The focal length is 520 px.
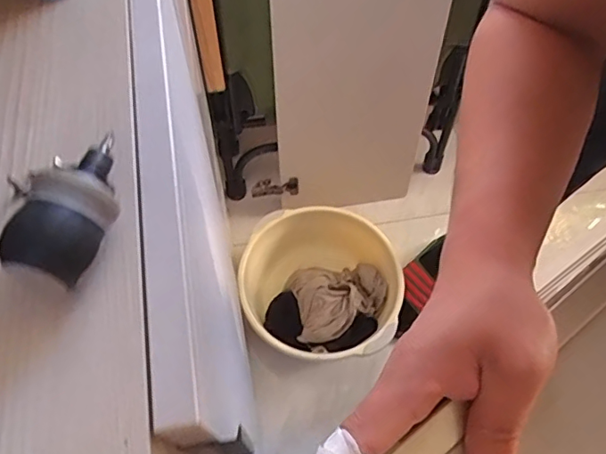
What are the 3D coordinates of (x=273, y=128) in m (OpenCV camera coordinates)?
(-0.067, -0.221, 1.158)

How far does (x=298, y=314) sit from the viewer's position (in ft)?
3.485

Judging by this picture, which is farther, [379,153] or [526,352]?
[379,153]

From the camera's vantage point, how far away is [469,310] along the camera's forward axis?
26.2cm

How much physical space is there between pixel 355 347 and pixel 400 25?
0.604 m

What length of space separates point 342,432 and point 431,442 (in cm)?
5.5

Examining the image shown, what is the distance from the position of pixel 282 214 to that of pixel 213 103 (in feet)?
0.911

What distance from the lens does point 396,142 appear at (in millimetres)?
1175

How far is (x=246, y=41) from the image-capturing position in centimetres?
94.3

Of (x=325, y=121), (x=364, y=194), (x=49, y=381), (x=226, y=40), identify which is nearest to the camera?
(x=49, y=381)

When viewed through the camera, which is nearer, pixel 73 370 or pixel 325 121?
pixel 73 370

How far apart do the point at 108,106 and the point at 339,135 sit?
33.44 inches

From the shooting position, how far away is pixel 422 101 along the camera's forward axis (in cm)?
110.0

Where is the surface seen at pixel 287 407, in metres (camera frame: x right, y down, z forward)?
(-0.033, 0.377, 1.080)

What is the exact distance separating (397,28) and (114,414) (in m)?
0.880

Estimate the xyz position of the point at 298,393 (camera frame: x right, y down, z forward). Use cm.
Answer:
(-1.0, 35.4, 109.4)

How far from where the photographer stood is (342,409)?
3.524 ft

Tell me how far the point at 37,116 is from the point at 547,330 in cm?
28.6

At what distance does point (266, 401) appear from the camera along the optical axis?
42.86 inches

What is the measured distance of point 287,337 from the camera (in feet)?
3.488

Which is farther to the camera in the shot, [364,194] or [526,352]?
[364,194]

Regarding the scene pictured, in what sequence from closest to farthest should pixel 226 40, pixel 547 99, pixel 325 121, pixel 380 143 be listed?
1. pixel 547 99
2. pixel 226 40
3. pixel 325 121
4. pixel 380 143

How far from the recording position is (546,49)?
1.212 ft
